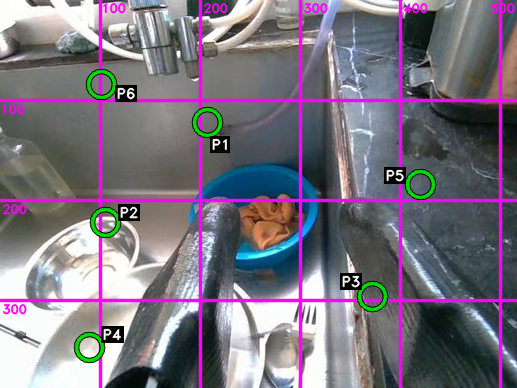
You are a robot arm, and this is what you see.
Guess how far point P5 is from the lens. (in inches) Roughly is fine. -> 6 inches
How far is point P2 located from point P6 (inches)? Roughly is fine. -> 7 inches
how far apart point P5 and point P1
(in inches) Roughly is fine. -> 13 inches
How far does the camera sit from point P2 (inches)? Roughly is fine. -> 18 inches
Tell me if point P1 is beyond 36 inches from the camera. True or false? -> false
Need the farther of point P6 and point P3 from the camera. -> point P6
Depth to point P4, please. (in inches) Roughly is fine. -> 13 inches
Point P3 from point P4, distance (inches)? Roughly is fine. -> 13 inches
